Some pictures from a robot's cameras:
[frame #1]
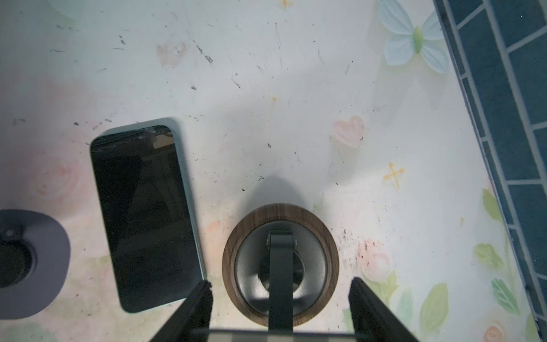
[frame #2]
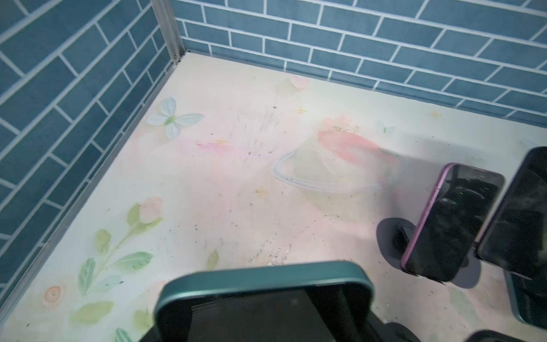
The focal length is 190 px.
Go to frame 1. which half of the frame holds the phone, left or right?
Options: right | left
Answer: left
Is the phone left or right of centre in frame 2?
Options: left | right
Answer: right
